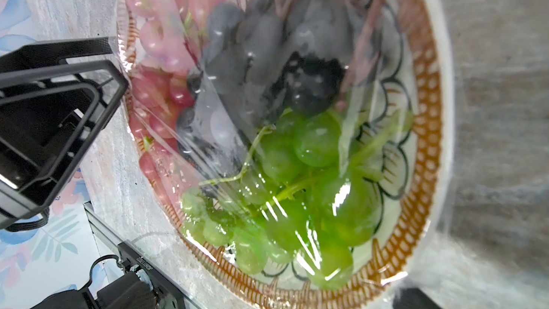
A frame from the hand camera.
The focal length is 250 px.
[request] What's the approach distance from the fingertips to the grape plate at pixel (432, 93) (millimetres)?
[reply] 10 millimetres.
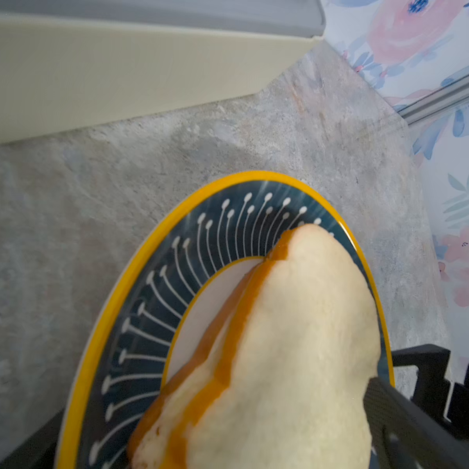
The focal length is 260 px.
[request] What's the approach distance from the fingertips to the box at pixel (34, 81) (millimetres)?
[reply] 19 millimetres.
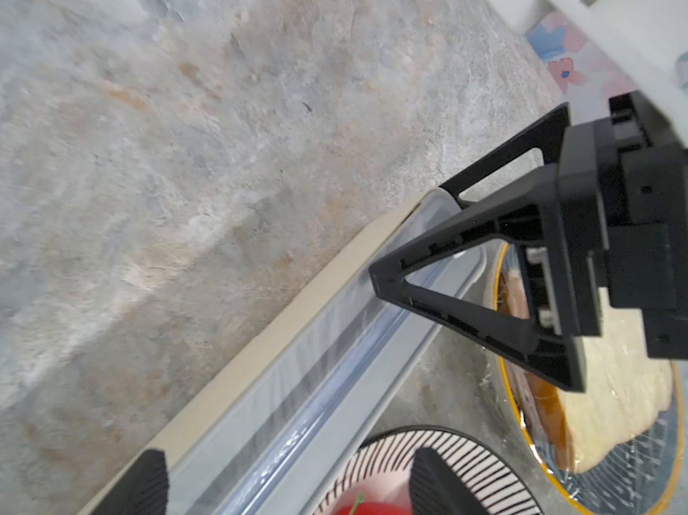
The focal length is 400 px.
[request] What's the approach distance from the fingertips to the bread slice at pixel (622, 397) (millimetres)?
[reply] 134 millimetres.
